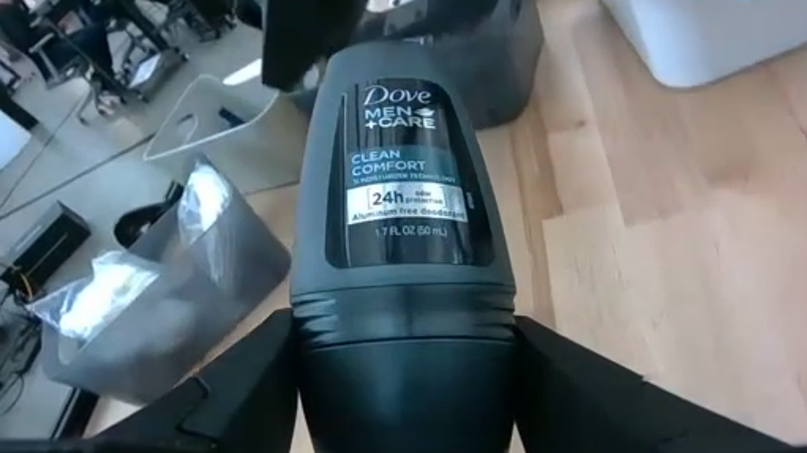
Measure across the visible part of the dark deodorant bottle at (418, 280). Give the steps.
True size: about 4.1 cm
Edge pixels: (292, 285), (511, 278)
Size in the image = sqrt((511 - 292)^2 + (285 - 278)^2) = 219 px
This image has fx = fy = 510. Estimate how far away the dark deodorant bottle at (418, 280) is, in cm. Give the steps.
Distance = focal length * true size / size in the image = 510 * 4.1 / 219 = 9.5 cm
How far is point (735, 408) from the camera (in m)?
0.203
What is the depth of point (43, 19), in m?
3.704
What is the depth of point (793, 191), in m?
0.240
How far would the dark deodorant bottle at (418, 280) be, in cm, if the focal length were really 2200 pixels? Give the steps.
Distance = focal length * true size / size in the image = 2200 * 4.1 / 219 = 41.2 cm
